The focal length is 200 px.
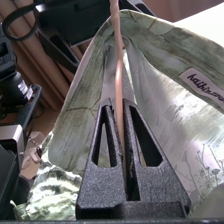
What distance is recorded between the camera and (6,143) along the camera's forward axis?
0.54m

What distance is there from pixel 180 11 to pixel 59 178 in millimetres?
1391

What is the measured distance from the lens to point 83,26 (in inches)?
8.75

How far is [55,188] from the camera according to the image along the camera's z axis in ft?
1.29

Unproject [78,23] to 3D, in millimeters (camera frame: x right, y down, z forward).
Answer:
(-37, -97, 218)

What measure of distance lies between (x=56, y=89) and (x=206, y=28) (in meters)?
1.27

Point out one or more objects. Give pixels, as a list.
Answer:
- shirt (182,125)

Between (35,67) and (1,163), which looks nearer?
(1,163)

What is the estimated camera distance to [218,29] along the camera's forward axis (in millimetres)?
563

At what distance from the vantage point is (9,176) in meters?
0.48

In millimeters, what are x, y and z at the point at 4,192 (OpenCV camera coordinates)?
(-253, 189, 457)

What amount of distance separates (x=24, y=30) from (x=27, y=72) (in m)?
0.34

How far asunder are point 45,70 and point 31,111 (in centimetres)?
91.6

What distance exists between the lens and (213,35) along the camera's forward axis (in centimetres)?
55.5

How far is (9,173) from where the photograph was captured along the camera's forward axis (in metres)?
0.49

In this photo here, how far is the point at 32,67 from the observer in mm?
1527

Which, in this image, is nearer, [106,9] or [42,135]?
[106,9]
